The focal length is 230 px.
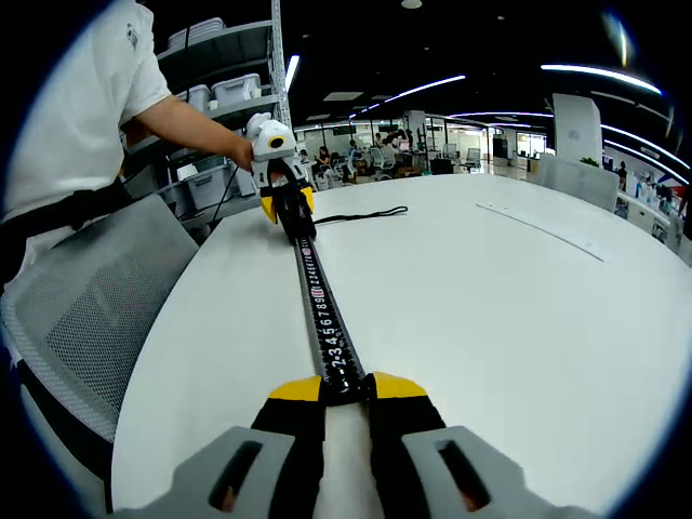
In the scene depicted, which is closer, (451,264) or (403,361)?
(403,361)

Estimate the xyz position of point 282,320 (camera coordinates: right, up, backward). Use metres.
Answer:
(-0.057, -0.045, -0.185)

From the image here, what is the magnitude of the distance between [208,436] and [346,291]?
16.9cm

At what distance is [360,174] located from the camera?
519.2 cm

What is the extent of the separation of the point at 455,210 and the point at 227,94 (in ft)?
4.530

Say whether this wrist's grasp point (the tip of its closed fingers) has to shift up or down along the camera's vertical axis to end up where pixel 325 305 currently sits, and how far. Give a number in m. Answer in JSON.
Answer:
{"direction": "up", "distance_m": 0.032}

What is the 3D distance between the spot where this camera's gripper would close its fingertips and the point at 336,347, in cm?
2.1

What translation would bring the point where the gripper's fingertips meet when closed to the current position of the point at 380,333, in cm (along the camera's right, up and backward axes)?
(1.8, 1.4, -3.4)

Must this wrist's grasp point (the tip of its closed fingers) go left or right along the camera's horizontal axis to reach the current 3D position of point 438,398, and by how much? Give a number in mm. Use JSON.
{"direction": "right", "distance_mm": 46}

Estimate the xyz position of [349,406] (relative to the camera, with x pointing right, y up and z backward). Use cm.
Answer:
(0.0, -7.5, -10.8)

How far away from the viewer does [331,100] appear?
4539mm

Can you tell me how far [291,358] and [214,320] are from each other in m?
0.101

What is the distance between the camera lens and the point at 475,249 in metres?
0.253

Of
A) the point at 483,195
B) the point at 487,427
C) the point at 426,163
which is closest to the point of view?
the point at 487,427

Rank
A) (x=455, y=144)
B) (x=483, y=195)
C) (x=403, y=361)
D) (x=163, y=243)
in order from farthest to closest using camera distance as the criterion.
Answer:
(x=455, y=144)
(x=483, y=195)
(x=163, y=243)
(x=403, y=361)

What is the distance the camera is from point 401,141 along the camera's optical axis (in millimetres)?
4892

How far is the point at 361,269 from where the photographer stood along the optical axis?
244 millimetres

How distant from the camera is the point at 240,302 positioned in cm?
21.5

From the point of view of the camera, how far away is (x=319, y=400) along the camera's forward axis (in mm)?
83

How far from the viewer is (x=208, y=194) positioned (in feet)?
3.895

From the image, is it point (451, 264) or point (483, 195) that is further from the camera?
point (483, 195)

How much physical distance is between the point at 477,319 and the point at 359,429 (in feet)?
0.388

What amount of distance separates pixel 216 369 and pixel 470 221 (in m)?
0.396

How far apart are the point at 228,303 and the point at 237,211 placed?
1.074m

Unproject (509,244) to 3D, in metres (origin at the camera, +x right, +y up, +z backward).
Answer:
(0.216, 0.031, -0.253)

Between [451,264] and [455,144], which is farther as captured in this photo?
[455,144]

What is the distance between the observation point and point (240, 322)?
0.186 m
